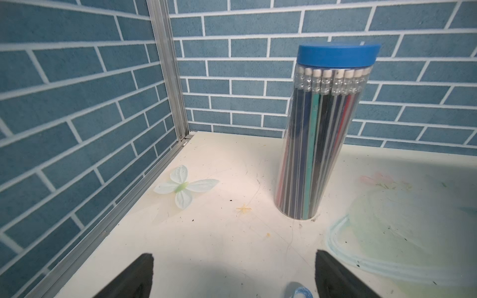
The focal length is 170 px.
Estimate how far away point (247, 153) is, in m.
0.39
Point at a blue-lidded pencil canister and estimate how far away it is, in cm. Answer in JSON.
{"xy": [333, 68], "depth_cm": 14.1}
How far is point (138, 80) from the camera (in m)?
0.36
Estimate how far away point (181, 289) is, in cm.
18.4
